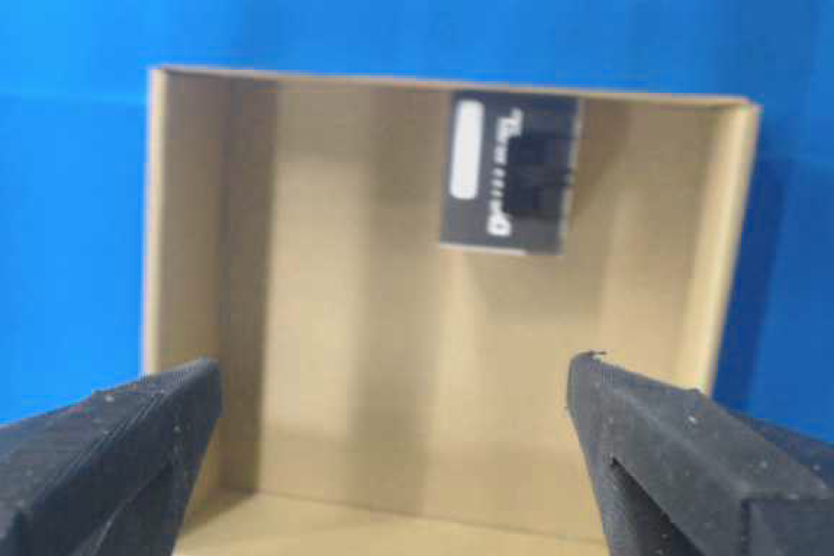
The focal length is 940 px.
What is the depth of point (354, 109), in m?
0.41
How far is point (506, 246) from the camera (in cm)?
35.4
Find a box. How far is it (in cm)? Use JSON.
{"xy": [393, 450], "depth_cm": 44.5}
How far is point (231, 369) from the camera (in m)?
0.45
